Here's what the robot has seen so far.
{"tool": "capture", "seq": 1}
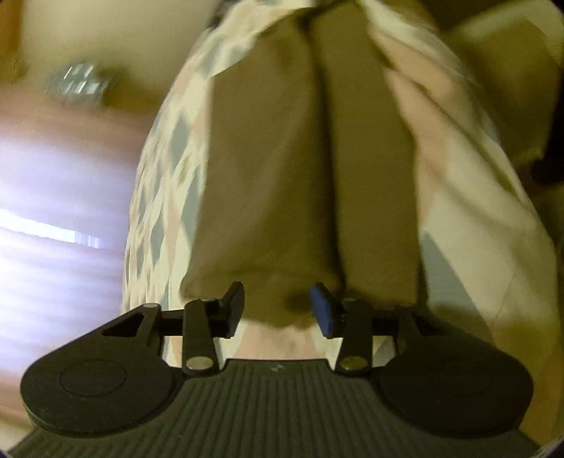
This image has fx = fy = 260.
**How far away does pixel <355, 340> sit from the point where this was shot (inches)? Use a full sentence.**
Pixel <355, 340> sits 2.8 inches from the camera.

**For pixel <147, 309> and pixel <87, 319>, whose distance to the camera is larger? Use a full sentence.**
Comparing pixel <87, 319> and pixel <147, 309>, the more distant object is pixel <87, 319>.

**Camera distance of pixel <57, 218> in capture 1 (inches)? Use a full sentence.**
From where the picture was taken, pixel <57, 218> in capture 1 is about 50.9 inches away.

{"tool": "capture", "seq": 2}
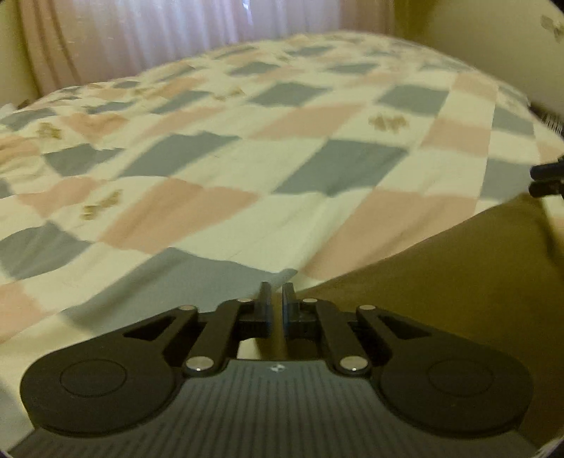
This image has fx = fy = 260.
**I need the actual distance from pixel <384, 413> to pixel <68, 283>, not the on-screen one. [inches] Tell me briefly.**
Straight-line distance, pixel <384, 413> to pixel <68, 283>: 11.7 inches.

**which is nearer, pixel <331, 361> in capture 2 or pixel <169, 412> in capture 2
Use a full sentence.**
Of pixel <169, 412> in capture 2 and pixel <331, 361> in capture 2, the one nearer the lens is pixel <169, 412> in capture 2.

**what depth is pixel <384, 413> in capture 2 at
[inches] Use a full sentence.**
The range from the camera to pixel <384, 413> in capture 2 is 1.6 inches.

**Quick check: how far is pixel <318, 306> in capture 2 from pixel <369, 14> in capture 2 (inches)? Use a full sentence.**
A string stretched from pixel <318, 306> in capture 2 to pixel <369, 14> in capture 2 would measure 90.5 inches.

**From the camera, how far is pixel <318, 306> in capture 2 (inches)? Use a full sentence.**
The distance from the camera to pixel <318, 306> in capture 2 comes out to 3.9 inches.

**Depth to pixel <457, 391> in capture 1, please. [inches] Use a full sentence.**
Along the camera's viewing axis, pixel <457, 391> in capture 1 is 1.7 inches out.

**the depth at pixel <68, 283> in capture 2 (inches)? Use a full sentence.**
Along the camera's viewing axis, pixel <68, 283> in capture 2 is 8.0 inches out.

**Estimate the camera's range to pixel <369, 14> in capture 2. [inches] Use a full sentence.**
The distance from the camera to pixel <369, 14> in capture 2 is 57.6 inches.

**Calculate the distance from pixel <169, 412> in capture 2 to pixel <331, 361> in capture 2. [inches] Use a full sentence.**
distance from pixel <169, 412> in capture 2 to pixel <331, 361> in capture 2 is roughly 1.7 inches

